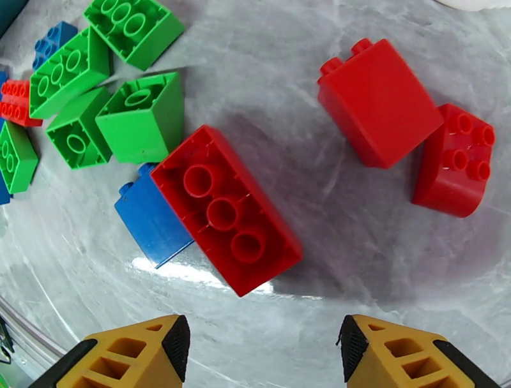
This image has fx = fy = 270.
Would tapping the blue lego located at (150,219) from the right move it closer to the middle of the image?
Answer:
no
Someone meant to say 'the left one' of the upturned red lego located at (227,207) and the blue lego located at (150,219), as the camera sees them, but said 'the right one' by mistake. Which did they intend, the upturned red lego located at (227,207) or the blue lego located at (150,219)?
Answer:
the blue lego
